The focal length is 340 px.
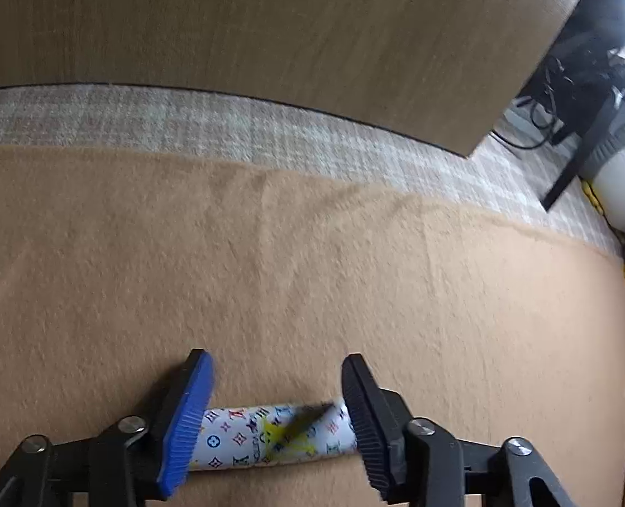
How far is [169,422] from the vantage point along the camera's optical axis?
0.072 metres

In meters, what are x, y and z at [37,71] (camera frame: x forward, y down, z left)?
(0.132, -0.112, 0.157)

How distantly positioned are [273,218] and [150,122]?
85 mm

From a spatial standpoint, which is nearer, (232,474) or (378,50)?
(232,474)

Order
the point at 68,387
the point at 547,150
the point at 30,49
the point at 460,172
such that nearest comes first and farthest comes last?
the point at 68,387 < the point at 30,49 < the point at 460,172 < the point at 547,150

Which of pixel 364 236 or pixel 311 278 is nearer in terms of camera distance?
pixel 311 278

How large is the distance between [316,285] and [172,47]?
0.148 metres

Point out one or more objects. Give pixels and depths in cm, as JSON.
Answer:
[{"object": "patterned tube", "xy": [268, 438], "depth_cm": 10.8}]

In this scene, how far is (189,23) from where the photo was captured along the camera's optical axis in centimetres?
14.2

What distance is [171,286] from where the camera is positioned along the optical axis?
0.128m

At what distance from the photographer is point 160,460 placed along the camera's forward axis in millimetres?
61

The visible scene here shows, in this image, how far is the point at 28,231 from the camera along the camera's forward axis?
111mm

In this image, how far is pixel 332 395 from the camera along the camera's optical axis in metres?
0.134

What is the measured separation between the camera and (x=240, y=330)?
0.131 meters

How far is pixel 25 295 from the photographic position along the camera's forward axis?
0.101 metres

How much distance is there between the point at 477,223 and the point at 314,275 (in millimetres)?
134

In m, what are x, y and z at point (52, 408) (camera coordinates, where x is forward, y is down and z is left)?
(0.089, 0.057, 0.094)

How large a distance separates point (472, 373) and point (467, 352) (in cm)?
1.2
